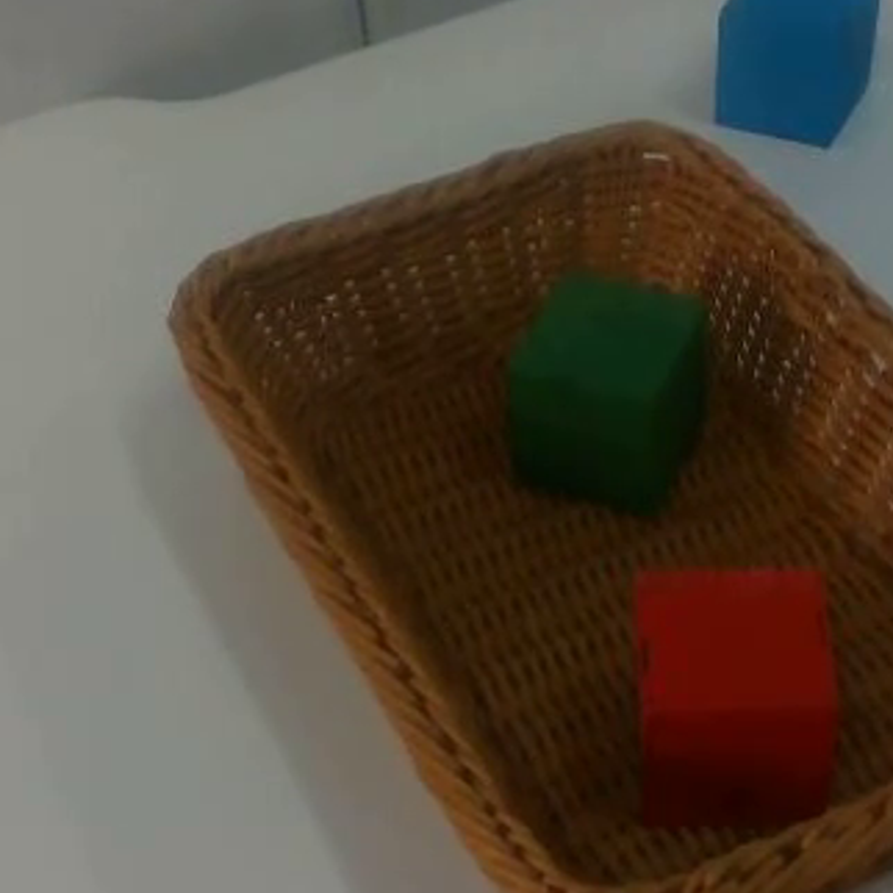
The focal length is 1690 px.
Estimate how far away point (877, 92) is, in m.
0.703
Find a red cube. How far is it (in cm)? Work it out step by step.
Position in the image: (736, 642)
Endpoints: (736, 572), (736, 825)
Span in pixels = 825 - 572 = 253 px
Real span ≈ 6.7 cm
Depth = focal length × real span / span in pixels = 1690 × 6.7 / 253 = 44.8 cm
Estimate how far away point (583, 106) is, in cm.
70.6
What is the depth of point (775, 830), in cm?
45.9
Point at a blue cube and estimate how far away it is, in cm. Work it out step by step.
Position in the image: (797, 40)
Endpoints: (720, 57), (870, 66)
Span in pixels = √((870 - 720)² + (66 - 57)²) = 150 px
Real span ≈ 6.1 cm
Depth = focal length × real span / span in pixels = 1690 × 6.1 / 150 = 68.7 cm
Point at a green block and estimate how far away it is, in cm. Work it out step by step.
Position in the image: (611, 359)
Endpoints: (581, 498), (632, 285)
Span in pixels = √((632 - 581)² + (498 - 285)²) = 219 px
Real span ≈ 6.7 cm
Depth = focal length × real span / span in pixels = 1690 × 6.7 / 219 = 51.7 cm
